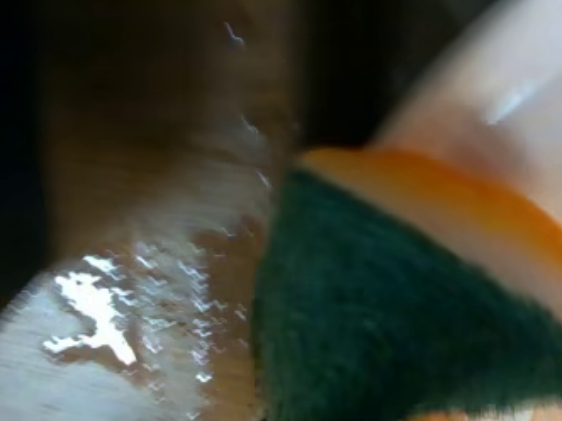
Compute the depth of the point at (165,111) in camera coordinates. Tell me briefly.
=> Along the camera's viewing axis, the point at (165,111) is 11.4 cm out.
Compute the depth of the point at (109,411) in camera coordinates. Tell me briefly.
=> Along the camera's viewing axis, the point at (109,411) is 15.0 cm out.
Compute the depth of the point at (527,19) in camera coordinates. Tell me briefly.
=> Along the camera's viewing axis, the point at (527,19) is 8.2 cm out.
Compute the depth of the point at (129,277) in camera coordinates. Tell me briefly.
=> Along the camera's viewing axis, the point at (129,277) is 13.1 cm out.
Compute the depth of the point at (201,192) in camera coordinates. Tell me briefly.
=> Along the camera's viewing axis, the point at (201,192) is 11.7 cm out.
